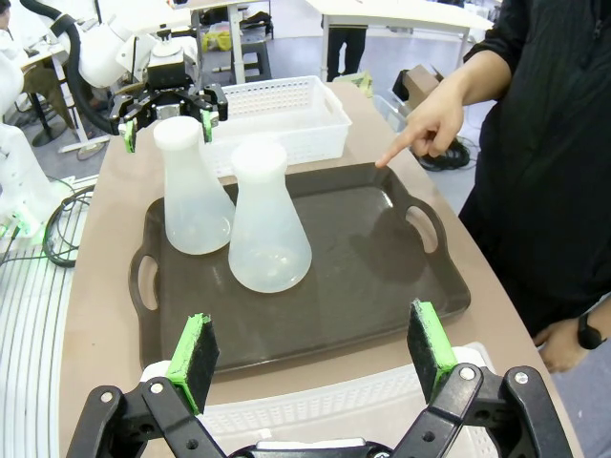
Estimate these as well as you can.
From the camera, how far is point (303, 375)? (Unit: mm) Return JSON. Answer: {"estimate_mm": 353}
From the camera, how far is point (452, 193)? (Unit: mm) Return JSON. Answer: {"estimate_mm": 1895}
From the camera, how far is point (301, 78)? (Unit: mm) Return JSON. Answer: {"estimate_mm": 657}
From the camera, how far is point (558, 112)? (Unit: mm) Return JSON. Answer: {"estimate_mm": 331}
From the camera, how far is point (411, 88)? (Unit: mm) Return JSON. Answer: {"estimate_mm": 2038}
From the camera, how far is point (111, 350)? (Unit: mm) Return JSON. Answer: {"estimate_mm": 362}
